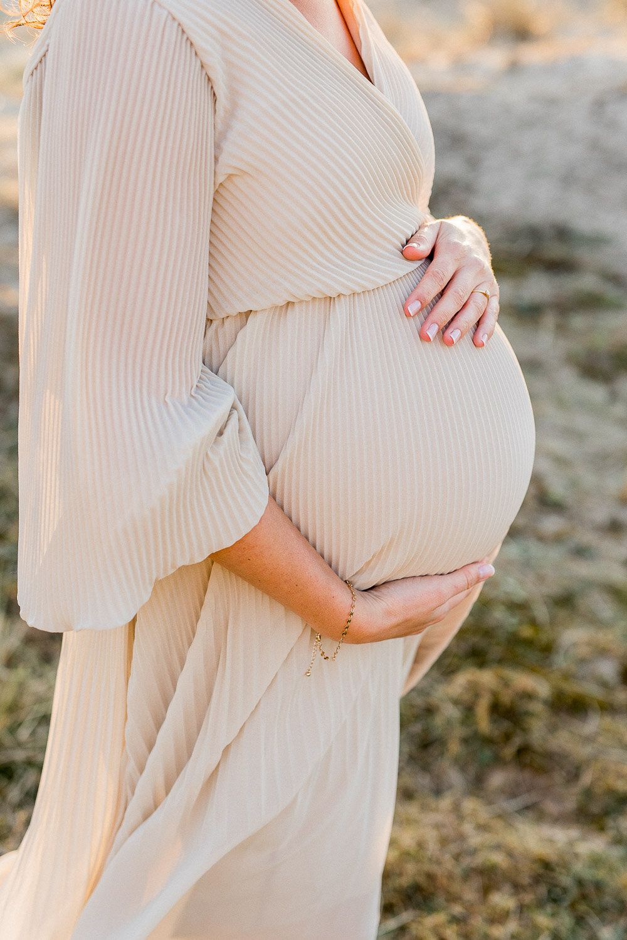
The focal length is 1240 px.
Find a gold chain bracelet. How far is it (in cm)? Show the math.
Location: (344, 633)
Opposite edges: (308, 675), (356, 595)
Size in the image = sqrt((356 - 308)^2 + (675 - 595)^2) = 93 px
Real size: about 9.5 cm
Depth = focal length * real size / size in the image = 1240 * 9.5 / 93 = 126.7 cm
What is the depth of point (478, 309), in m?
1.31
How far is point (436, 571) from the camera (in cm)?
132.1
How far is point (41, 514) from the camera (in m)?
1.11
